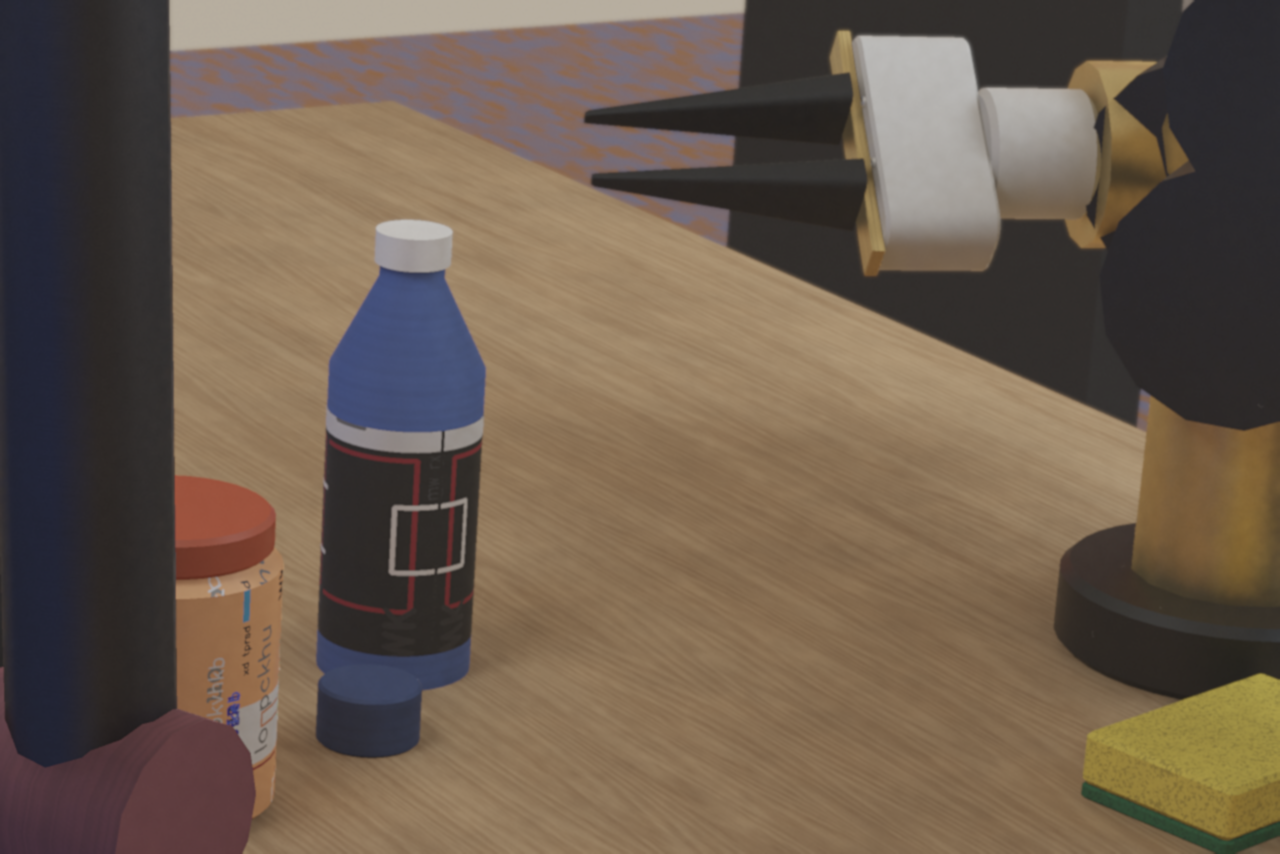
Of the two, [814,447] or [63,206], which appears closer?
[63,206]

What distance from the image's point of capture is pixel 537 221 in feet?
7.43

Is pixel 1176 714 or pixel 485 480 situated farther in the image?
pixel 485 480

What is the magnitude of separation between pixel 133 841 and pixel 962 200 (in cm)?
73.9

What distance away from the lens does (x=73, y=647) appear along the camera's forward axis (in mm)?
1034

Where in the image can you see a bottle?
[402,470]

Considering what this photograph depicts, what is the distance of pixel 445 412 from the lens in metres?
1.51

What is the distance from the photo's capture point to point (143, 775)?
40.80 inches

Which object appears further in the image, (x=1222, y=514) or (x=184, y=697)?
(x=1222, y=514)

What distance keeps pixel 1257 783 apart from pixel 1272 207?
0.783ft

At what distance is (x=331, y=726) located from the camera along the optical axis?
1.47m

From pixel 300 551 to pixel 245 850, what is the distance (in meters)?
0.32

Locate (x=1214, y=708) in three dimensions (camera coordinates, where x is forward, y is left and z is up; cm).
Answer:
(150.5, -22.4, -11.0)

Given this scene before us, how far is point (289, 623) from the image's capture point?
1.60 metres

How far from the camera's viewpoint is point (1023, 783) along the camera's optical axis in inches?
58.67

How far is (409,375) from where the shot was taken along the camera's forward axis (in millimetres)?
1501

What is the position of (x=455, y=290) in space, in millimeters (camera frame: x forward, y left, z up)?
(2109, 101, 75)

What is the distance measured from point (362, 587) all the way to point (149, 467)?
506 millimetres
